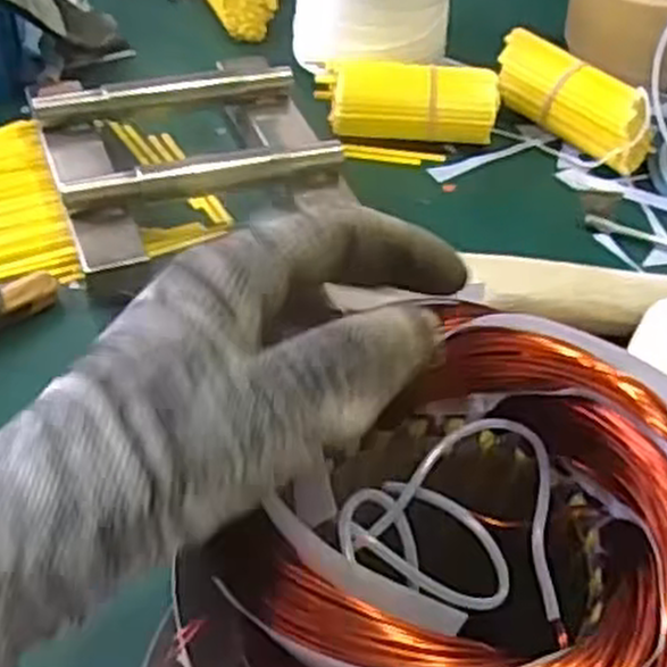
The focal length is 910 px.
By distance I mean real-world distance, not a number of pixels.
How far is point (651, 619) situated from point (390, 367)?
0.085m

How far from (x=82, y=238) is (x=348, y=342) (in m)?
0.358

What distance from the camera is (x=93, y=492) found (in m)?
0.183

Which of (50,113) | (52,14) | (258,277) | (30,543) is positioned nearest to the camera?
(30,543)

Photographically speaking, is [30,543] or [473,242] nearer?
[30,543]

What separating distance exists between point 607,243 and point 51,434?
1.550 ft

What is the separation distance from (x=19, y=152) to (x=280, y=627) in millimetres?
486

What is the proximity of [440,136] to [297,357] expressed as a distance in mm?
474

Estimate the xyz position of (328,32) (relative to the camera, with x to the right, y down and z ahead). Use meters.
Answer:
(-0.004, -0.229, 0.694)

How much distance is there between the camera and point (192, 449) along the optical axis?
0.190 meters

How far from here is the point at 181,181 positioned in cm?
55.4

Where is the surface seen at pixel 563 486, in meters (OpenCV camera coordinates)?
(0.071, 0.048, 0.283)

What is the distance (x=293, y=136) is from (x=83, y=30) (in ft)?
0.652

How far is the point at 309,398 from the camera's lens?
0.203 meters

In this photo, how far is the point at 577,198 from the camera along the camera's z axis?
61.4 centimetres

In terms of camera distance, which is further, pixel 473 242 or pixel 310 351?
pixel 473 242

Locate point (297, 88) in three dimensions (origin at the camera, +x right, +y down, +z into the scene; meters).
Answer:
(-0.026, -0.174, 0.643)

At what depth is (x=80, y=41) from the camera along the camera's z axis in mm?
690

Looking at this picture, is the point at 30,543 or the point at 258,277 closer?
the point at 30,543

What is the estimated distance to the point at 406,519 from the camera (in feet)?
0.862

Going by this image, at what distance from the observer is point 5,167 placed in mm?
603

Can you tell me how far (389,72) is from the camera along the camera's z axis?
25.09 inches

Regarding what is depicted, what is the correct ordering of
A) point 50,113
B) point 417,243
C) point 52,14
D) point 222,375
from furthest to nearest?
1. point 52,14
2. point 50,113
3. point 417,243
4. point 222,375
